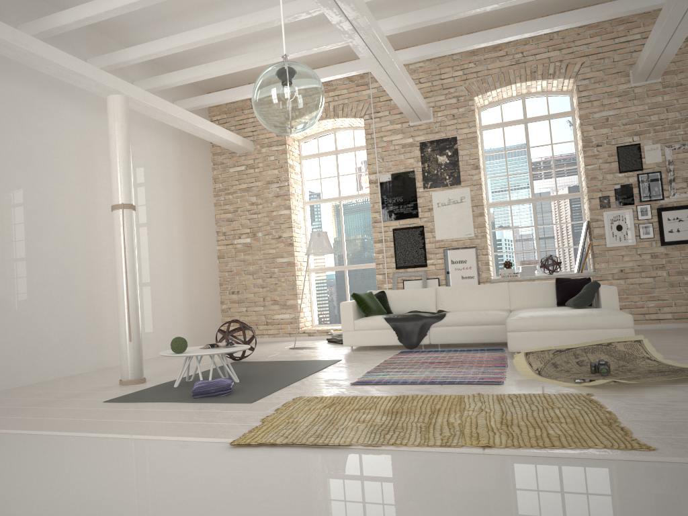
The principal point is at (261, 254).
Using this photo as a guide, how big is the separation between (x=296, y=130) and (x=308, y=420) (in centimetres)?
192

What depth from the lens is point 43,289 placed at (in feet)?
23.7

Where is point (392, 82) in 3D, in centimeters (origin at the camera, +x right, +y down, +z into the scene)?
(172, -226, 784)

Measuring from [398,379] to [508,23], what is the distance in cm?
664

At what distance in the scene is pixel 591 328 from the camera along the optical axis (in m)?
5.93

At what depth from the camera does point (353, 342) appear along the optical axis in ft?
26.3

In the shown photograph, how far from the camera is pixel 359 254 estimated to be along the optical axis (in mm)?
10879

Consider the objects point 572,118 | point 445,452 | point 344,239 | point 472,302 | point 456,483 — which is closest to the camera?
point 456,483

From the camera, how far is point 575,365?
204 inches

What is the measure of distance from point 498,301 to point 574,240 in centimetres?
248

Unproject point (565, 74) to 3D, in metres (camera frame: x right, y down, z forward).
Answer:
(4.54, -2.69, 8.96)

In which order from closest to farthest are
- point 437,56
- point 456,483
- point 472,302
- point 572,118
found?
1. point 456,483
2. point 472,302
3. point 437,56
4. point 572,118

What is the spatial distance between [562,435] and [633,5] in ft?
22.2

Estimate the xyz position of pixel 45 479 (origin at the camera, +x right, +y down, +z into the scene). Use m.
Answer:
(-1.11, 1.15, 3.08)

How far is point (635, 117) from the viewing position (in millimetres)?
8576

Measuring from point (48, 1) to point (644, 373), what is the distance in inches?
304

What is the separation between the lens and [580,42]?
8882mm

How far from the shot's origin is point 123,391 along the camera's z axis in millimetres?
5839

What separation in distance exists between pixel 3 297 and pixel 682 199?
29.4 feet

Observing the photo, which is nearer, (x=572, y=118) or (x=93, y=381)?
(x=93, y=381)

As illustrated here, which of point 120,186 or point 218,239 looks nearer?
point 120,186

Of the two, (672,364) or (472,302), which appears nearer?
(672,364)

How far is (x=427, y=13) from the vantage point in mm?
7447
